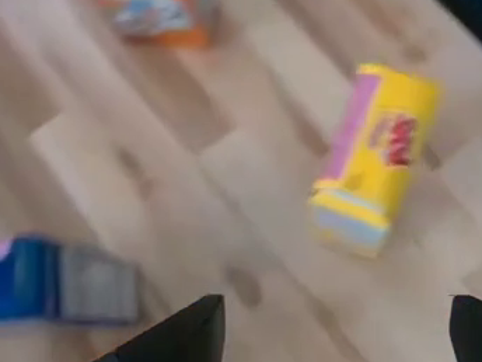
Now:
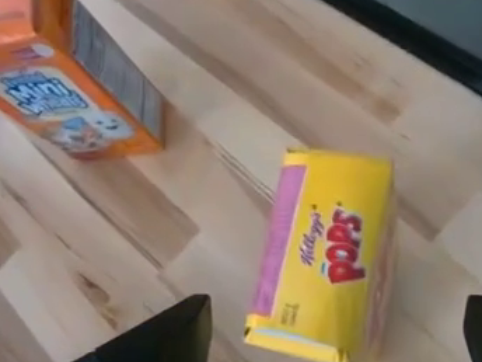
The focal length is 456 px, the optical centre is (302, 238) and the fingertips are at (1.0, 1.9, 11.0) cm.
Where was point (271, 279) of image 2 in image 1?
[343, 154]
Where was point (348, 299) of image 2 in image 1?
[397, 178]
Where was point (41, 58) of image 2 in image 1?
out of view
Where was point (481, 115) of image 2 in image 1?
out of view
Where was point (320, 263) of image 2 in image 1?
[382, 149]
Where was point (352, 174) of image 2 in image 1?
[414, 90]
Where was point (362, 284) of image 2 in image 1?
[409, 170]
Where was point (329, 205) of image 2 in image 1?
[396, 108]
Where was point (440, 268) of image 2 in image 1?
[437, 193]
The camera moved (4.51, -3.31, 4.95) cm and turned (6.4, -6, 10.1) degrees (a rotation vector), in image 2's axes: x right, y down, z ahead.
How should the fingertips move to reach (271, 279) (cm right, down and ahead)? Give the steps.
In image 1: (343, 154)
Lens distortion: small
Without the rotation = (343, 154) rotated by (-6.4, 6, -10.1) degrees = (380, 195)
Disparity in x = 380 - 271 = 109 px
Pixels from centre = 380 - 302 = 78 px
Depth = (focal length * move right - pixels from centre * move ahead) / disparity = (456 * 4.51 - 78 * 4.95) / 109 = (2056.56 - 386.1) / 109 = 1670.46 / 109 = 15.3 cm
Right of the camera = (x - centre x) * depth / focal length = (271 - 302) * 15.3 / 456 = -1.0 cm
Down from the camera = (y - centre y) * depth / focal length = (279 - 238) * 15.3 / 456 = 1.4 cm
From the fingertips = (right, down, depth) - fingertips = (-1.0, 1.4, 15.3) - (1.0, 1.9, 11.0) = (-2.0, -0.5, 4.3) cm
Would the fingertips close on that exact spot? no
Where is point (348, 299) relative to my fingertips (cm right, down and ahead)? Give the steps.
In image 1: (397, 178)
Lens distortion: small
Without the rotation = (397, 178) rotated by (-6.4, 6, -10.1) degrees = (439, 208)
Disparity in x = 439 - 348 = 91 px
Pixels from centre = 439 - 302 = 137 px
Depth = (focal length * move right - pixels from centre * move ahead) / disparity = (456 * 4.51 - 137 * 4.95) / 91 = (2056.56 - 678.15) / 91 = 1378.41 / 91 = 15.1 cm
Right of the camera = (x - centre x) * depth / focal length = (348 - 302) * 15.1 / 456 = 1.5 cm
Down from the camera = (y - centre y) * depth / focal length = (299 - 238) * 15.1 / 456 = 2.0 cm
From the fingertips = (right, down, depth) - fingertips = (1.5, 2.0, 15.1) - (1.0, 1.9, 11.0) = (0.5, 0.1, 4.1) cm
Would the fingertips close on that exact spot? no
